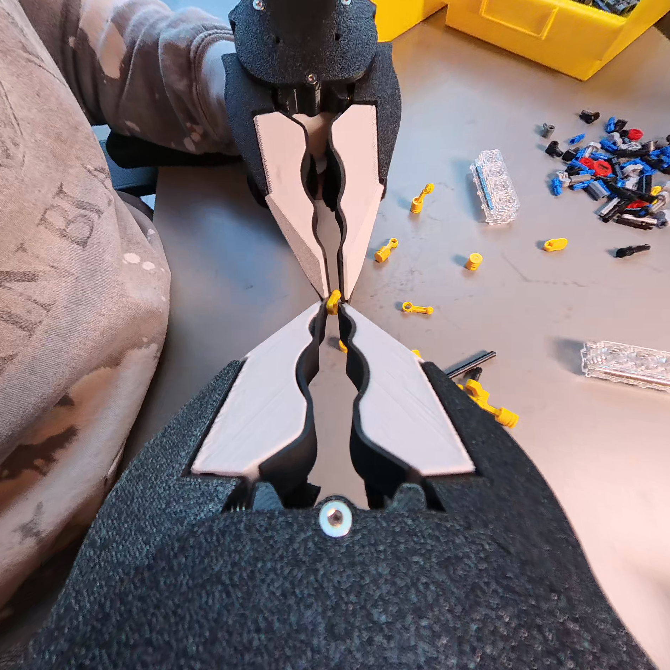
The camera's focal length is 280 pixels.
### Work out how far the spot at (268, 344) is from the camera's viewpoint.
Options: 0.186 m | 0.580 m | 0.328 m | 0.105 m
0.105 m

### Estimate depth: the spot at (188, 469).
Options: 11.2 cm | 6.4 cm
6.4 cm

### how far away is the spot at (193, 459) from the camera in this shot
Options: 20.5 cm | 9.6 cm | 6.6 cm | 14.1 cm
6.6 cm

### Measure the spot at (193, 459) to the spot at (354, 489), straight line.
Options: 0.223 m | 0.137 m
0.137 m

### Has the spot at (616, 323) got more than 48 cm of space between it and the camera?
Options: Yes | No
No

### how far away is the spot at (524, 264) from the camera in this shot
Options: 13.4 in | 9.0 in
9.0 in

